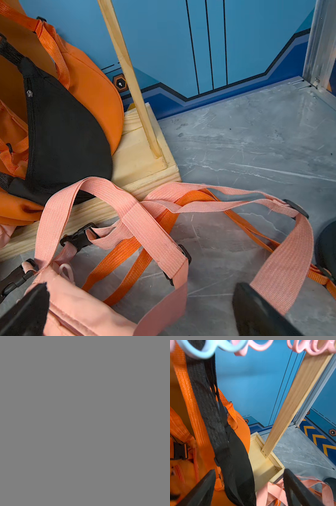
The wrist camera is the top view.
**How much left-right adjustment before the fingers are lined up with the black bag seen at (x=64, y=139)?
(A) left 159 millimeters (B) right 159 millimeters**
(A)

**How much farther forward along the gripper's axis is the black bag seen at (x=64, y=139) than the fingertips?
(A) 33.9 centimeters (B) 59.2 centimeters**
(A)

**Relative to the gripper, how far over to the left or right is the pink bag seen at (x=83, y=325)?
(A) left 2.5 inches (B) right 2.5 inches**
(A)

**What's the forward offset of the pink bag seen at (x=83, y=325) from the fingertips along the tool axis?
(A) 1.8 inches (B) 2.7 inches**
(B)

